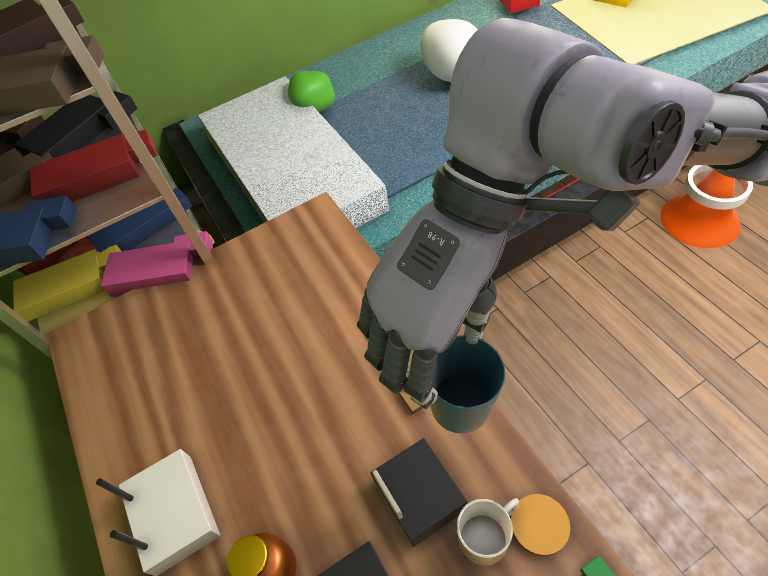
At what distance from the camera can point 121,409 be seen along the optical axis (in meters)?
1.210

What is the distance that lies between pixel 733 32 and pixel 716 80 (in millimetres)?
203

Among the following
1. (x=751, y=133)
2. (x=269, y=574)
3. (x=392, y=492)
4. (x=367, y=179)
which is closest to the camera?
(x=751, y=133)

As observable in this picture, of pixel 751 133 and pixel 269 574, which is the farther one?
pixel 269 574

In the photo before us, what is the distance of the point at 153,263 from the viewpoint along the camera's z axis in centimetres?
140.7

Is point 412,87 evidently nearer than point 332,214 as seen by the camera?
No

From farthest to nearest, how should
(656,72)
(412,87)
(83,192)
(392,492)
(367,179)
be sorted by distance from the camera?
1. (412,87)
2. (367,179)
3. (83,192)
4. (392,492)
5. (656,72)

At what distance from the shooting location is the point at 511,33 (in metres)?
0.317

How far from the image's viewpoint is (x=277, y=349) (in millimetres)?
1251

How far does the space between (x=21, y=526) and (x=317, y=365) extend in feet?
2.171

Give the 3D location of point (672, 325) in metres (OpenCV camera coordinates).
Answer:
(1.049, 0.136, 1.988)

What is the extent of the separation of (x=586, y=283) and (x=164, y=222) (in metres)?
1.540

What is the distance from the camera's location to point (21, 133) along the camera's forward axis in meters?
1.363

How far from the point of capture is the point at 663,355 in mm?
1926

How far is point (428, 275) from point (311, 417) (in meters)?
0.844

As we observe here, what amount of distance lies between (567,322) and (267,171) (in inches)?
48.03

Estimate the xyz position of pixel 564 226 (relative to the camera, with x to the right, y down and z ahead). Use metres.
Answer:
(0.693, -0.236, 2.099)

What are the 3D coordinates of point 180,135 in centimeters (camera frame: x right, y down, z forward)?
(-85.9, -64.4, 230.8)

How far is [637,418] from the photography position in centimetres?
181.0

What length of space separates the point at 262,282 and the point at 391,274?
1.032 meters

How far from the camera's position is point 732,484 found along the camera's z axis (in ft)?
5.446

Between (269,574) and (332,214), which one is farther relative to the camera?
(332,214)

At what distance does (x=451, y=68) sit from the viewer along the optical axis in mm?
2027
